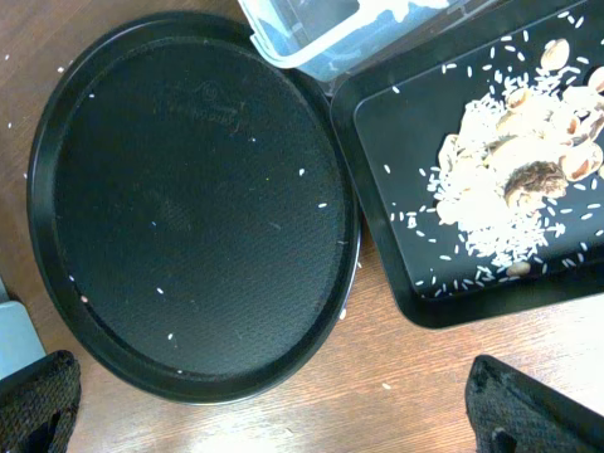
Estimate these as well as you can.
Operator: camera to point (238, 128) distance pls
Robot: 35.7 cm
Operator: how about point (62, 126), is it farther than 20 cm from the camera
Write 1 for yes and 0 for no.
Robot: 1
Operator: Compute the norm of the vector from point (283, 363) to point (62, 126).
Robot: 33.7 cm
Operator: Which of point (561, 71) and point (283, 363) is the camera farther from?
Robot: Point (283, 363)
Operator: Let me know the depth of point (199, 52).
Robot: 35.8 cm
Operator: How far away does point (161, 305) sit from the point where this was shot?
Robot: 40.5 cm
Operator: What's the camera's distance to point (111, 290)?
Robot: 42.4 cm
